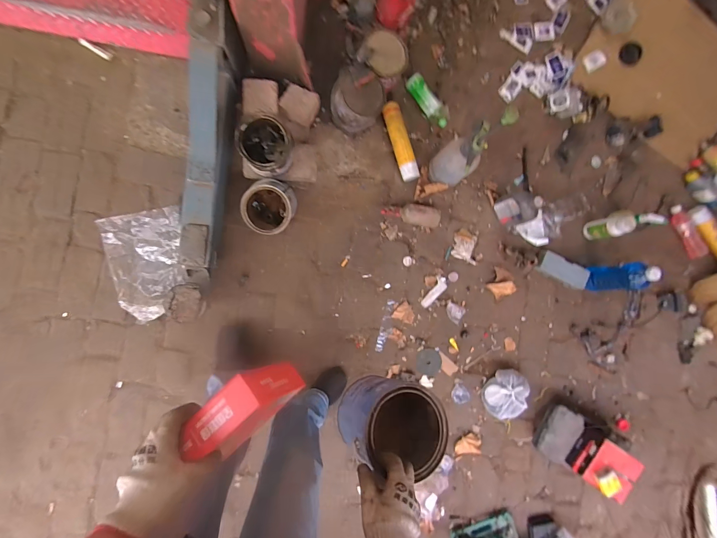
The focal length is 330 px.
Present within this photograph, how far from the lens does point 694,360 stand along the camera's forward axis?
1.328 m

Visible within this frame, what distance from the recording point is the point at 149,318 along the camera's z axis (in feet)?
3.652

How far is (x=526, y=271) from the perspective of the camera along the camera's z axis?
1.236 metres

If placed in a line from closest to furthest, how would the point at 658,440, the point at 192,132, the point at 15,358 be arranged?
the point at 192,132 → the point at 15,358 → the point at 658,440

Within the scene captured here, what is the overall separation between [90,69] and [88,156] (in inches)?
11.69

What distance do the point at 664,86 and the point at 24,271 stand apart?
228.7cm

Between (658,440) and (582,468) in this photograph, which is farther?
(658,440)

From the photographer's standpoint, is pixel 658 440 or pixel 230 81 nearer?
pixel 230 81

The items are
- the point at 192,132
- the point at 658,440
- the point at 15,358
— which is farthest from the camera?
the point at 658,440

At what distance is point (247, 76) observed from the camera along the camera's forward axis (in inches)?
43.57

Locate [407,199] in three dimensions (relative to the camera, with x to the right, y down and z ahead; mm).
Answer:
(179, -253, 1201)

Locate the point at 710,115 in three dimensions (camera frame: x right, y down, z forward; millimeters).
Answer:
(1230, -537, 1152)

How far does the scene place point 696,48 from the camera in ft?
3.541

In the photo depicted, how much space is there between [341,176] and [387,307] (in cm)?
51.2

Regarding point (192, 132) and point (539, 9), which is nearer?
point (192, 132)

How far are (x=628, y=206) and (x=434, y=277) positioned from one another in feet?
2.500

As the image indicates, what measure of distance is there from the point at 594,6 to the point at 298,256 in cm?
141.0

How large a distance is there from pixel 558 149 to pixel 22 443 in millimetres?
2140

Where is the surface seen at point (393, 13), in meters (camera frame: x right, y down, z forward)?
(0.118, -0.861, 1.111)

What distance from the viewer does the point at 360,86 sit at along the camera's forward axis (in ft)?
3.354

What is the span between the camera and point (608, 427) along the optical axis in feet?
4.361

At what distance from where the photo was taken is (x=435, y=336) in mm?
1248

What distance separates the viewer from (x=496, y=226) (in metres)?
1.236
